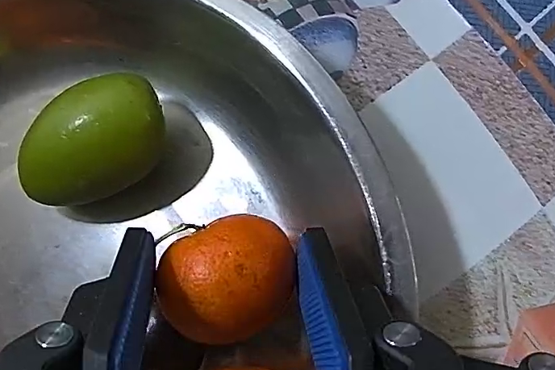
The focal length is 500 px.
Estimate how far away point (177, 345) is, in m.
0.132
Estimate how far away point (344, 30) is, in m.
0.165
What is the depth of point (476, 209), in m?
0.136
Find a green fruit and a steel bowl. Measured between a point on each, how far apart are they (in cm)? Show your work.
Green fruit: pixel (93, 141), depth: about 14.3 cm
Steel bowl: pixel (264, 134), depth: about 15.1 cm
Difference in the image plane: about 5.1 cm
Depth difference = 15.1 - 14.3 = 0.8 cm
Distance = sqrt(difference in the image plane^2 + depth difference^2) = sqrt(5.1^2 + 0.8^2) = 5.2 cm
